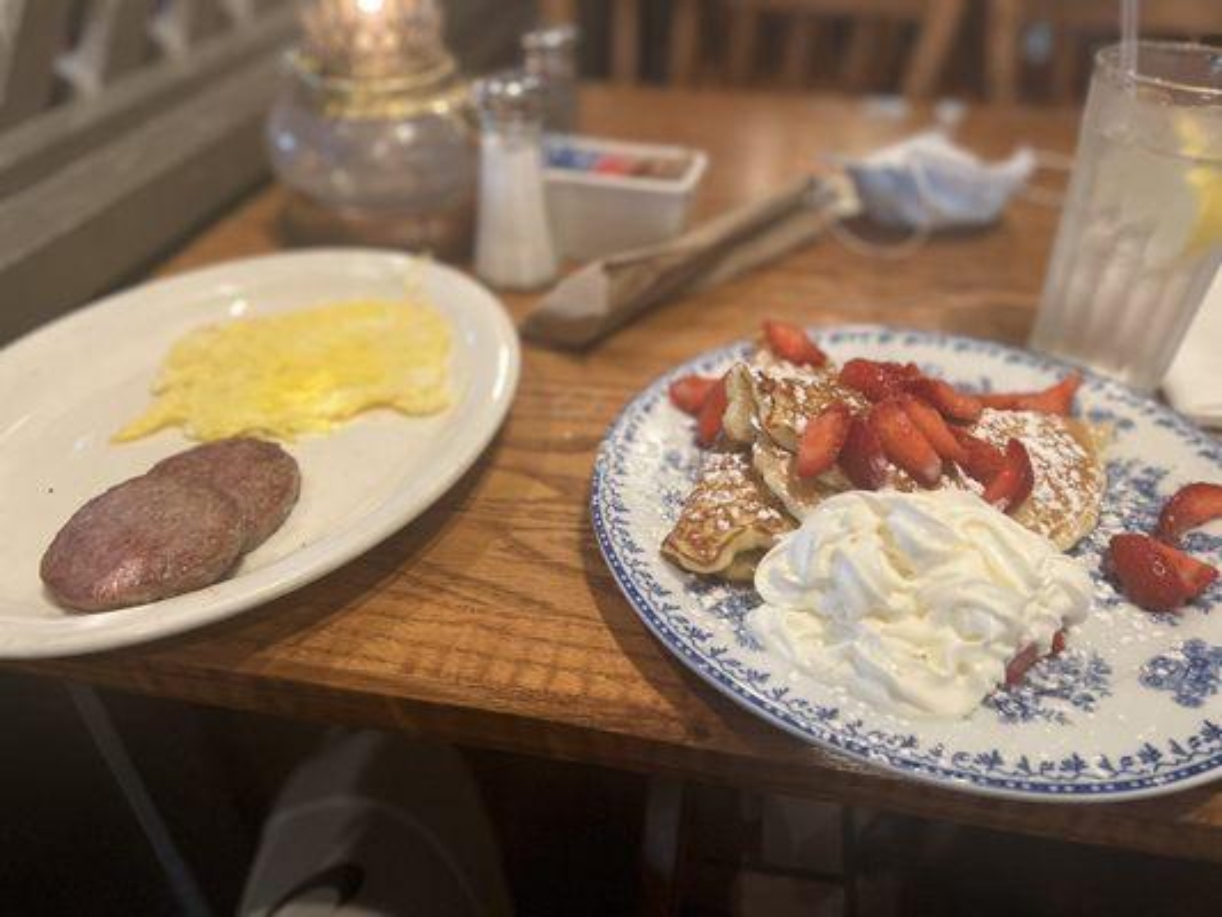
I need the length of the browned sausage patty near [143, 544].
(A) 47 mm
(B) 73 mm
(B)
Before I go further, how long is the scrambled egg near [301, 372]?
(A) 1441 mm
(B) 149 mm
(C) 677 mm
(D) 318 mm
(B)
How long is the glass salt shaker near [512, 184] in actual size?
(A) 187 mm
(B) 61 mm
(C) 107 mm
(D) 325 mm
(C)
Find the distance between the scrambled egg near [301, 372] and the camera.
(A) 1181 mm
(B) 574 mm
(B)
Please, the length of the sliced strawberry near [1156, 571]? No need to be exact.
35 mm
How far does the camera sit from the browned sausage patty near [143, 544]?
(A) 465 mm
(B) 294 mm
(A)
